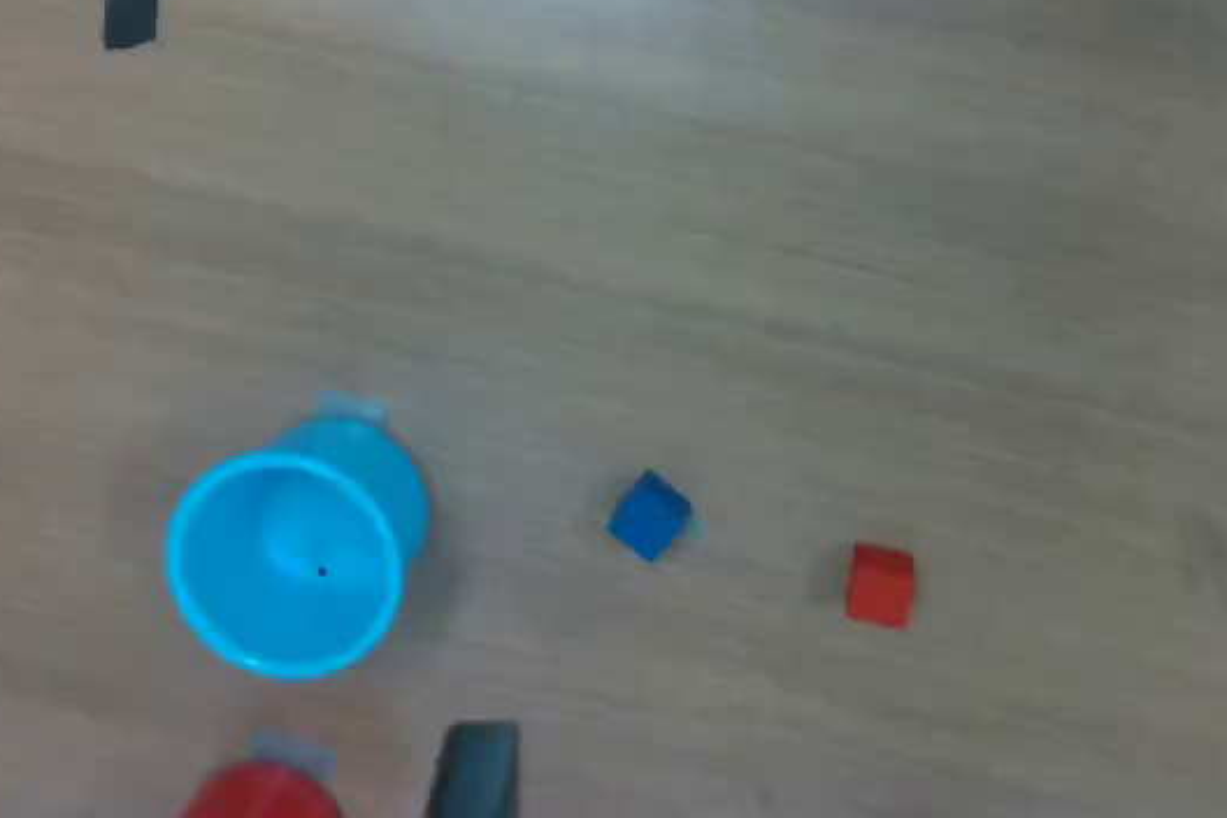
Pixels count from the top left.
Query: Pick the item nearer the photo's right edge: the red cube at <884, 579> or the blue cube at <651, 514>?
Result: The red cube
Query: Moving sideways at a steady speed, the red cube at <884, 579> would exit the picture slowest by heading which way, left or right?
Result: Left
